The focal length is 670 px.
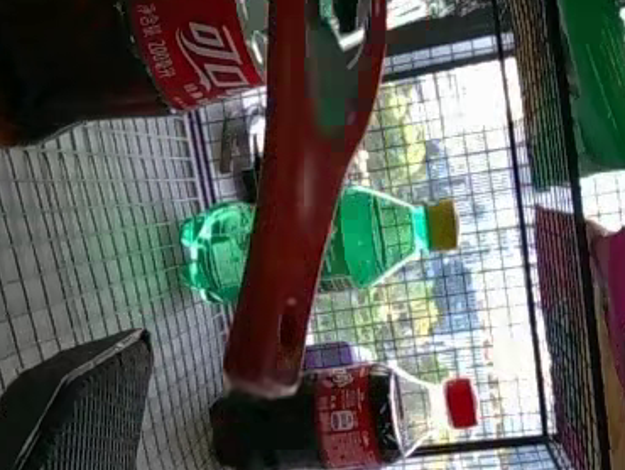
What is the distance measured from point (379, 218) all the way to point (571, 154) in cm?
16.8

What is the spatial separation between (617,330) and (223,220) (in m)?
0.245

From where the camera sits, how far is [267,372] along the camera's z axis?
93mm

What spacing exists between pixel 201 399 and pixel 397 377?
12.1 cm

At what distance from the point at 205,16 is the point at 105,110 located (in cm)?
5.2

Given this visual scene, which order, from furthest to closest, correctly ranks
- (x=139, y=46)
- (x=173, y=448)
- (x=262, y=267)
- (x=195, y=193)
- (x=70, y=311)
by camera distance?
(x=195, y=193) > (x=173, y=448) > (x=70, y=311) > (x=139, y=46) > (x=262, y=267)

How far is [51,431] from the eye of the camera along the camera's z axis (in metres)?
0.067

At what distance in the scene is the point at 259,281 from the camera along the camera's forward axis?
0.311 ft

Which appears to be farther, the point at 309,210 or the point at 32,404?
the point at 309,210

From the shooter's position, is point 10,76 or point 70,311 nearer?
point 10,76

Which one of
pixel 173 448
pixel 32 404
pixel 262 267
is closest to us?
pixel 32 404

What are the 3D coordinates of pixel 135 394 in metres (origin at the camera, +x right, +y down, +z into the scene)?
(-0.026, 0.024, 0.098)

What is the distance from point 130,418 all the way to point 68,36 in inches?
6.42

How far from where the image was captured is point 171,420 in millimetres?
361

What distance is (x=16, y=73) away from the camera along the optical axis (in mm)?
228

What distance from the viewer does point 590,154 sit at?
8.82 inches

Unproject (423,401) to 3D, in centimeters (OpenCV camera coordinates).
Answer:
(6.7, 10.0, 39.4)

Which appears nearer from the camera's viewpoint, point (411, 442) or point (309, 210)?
point (309, 210)

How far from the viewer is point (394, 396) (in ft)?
1.232

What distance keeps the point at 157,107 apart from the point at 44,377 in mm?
170

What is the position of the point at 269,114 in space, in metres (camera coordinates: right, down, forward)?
(-0.006, -0.018, 0.103)

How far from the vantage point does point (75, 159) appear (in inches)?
12.32

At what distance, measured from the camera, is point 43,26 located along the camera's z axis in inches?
8.80
